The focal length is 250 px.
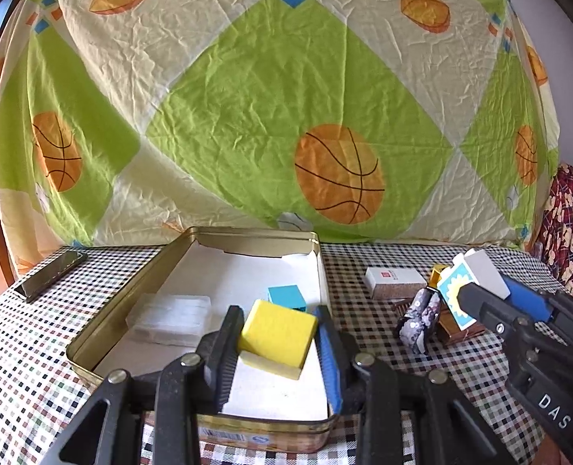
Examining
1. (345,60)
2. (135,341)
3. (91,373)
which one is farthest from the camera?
(345,60)

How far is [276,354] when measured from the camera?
0.294ft

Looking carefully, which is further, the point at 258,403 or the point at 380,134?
the point at 380,134

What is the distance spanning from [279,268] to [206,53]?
0.342 metres

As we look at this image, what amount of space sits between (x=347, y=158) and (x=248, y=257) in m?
0.218

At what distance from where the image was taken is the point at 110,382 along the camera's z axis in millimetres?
55

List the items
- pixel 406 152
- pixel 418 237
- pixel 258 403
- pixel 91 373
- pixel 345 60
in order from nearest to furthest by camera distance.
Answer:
pixel 91 373 < pixel 258 403 < pixel 345 60 < pixel 406 152 < pixel 418 237

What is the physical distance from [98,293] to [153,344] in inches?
5.91

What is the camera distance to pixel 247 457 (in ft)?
0.363

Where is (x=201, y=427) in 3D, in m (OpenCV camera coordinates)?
(-0.049, 0.113, 0.105)

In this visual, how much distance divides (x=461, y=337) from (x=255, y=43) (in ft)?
1.543

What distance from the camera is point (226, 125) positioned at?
1.090ft

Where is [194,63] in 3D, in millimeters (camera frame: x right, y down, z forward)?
(-132, -255, 288)

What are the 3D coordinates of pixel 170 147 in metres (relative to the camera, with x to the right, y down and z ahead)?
(-0.179, -0.135, 0.343)

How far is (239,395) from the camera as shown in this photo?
15.4cm

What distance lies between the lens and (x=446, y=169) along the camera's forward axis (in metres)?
0.393

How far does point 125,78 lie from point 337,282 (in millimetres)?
456

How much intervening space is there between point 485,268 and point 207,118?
0.367m

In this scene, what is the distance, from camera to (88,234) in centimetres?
34.9

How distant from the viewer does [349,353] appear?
0.268 feet

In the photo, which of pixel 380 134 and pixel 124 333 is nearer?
pixel 124 333

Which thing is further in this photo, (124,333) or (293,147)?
(293,147)

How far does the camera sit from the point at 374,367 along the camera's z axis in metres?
0.072
